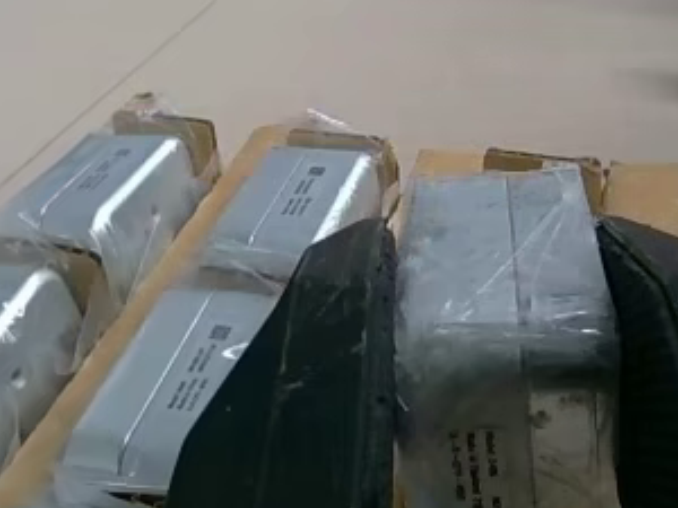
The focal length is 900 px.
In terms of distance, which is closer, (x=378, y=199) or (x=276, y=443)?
(x=276, y=443)

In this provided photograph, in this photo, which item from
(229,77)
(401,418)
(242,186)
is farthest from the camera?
(229,77)

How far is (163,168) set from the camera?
0.199 metres

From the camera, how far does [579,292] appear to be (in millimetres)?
86

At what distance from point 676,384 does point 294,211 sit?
0.369 feet

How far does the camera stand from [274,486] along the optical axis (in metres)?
0.063

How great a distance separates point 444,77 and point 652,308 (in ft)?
0.817

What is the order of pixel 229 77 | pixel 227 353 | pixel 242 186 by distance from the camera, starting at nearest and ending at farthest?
pixel 227 353
pixel 242 186
pixel 229 77

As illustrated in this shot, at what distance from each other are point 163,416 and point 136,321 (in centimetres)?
3.4

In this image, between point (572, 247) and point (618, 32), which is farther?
point (618, 32)

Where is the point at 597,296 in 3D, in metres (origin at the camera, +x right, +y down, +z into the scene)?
(0.025, 0.004, 0.085)

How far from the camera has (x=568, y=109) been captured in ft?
0.955

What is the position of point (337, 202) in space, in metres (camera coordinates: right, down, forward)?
(0.000, -0.010, 0.175)

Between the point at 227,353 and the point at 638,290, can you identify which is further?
the point at 227,353

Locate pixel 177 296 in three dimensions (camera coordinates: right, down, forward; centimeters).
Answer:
(-2.8, 0.7, 15.7)

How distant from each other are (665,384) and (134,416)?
88mm

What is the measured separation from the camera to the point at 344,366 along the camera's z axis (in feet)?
0.233

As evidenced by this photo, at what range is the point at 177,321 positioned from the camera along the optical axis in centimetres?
15.2

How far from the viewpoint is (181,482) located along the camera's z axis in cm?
6.5

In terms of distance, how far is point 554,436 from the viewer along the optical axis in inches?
3.36

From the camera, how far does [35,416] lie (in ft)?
0.520
